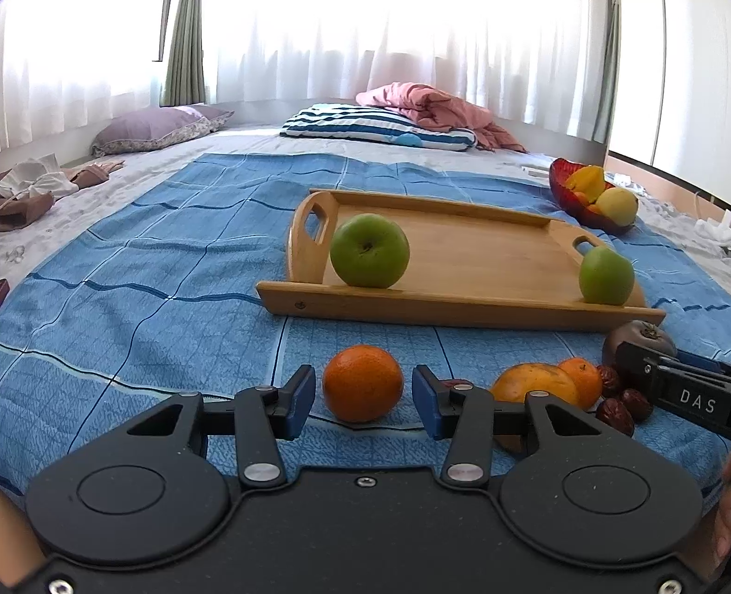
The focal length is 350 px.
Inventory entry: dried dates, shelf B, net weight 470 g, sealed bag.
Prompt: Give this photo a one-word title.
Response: Fruit

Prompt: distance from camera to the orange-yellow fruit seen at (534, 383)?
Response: 150 mm.

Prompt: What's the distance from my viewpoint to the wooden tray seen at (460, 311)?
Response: Depth: 244 mm.

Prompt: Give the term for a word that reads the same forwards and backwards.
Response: A palindrome

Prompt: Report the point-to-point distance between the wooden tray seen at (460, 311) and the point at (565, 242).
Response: Looks like 268 mm.

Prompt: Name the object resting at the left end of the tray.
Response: A green apple

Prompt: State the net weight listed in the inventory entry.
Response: The net weight listed is 470 g.

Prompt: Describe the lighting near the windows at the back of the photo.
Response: Very bright, overexposed daylight

